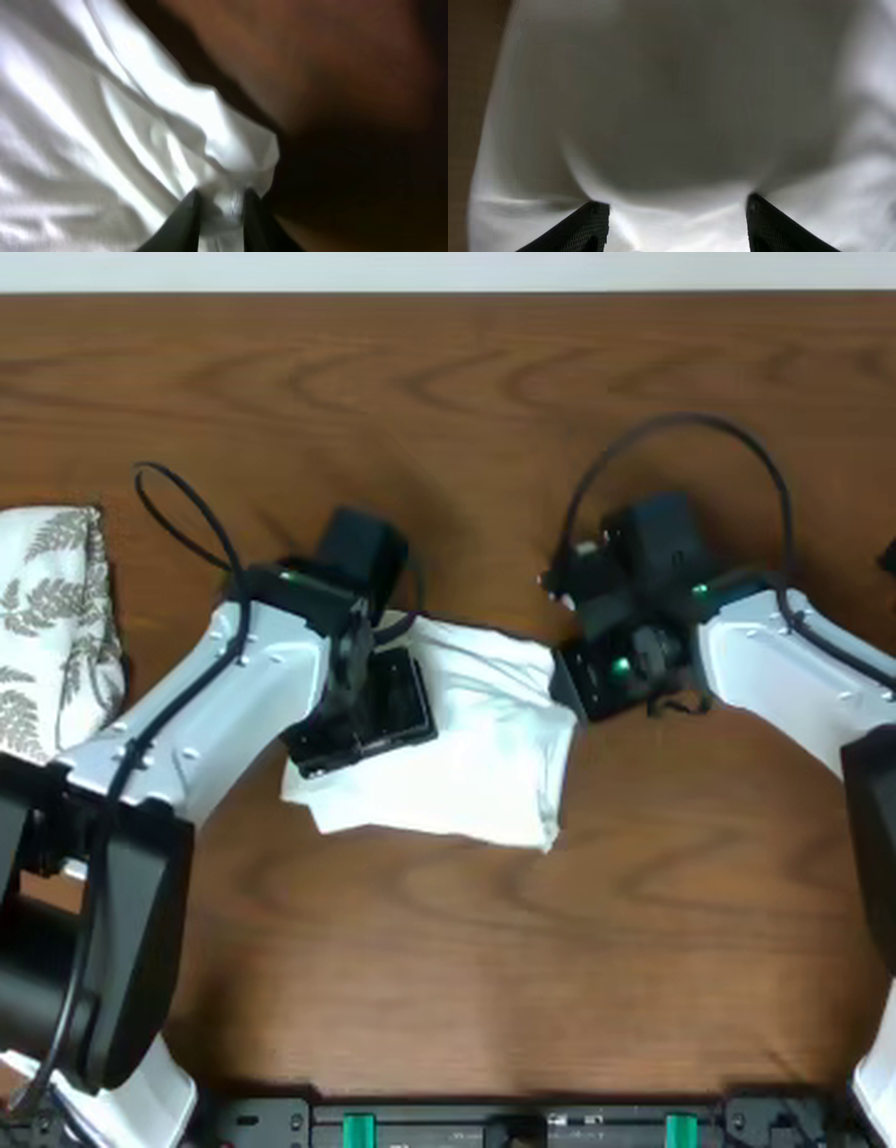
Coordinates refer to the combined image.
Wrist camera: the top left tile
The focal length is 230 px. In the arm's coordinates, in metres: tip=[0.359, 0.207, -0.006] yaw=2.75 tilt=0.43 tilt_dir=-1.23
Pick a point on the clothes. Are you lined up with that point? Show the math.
Clothes: pixel (105, 140)
Going straight down, the gripper lands at: (224, 204)
Gap right in the image ≈ -0.066 m
Gap up in the image ≈ 0.024 m
Image right, in the arm's axes = (cos(yaw), sin(yaw)) = (cos(2.75), sin(2.75)) = (-0.924, 0.382)
Image up, in the arm's axes = (-sin(yaw), cos(yaw)) = (-0.382, -0.924)
Move = gap right × image right + gap up × image up = -0.066 × (-0.924, 0.382) + 0.024 × (-0.382, -0.924) = (0.052, -0.047) m
New position = tip + move = (0.359, 0.207) + (0.052, -0.047) = (0.411, 0.160) m
Length of the move = √(0.052² + (-0.047)²) = 0.070 m
Lined up (within 0.02 m)? 0.070 ≥ 0.02, so no
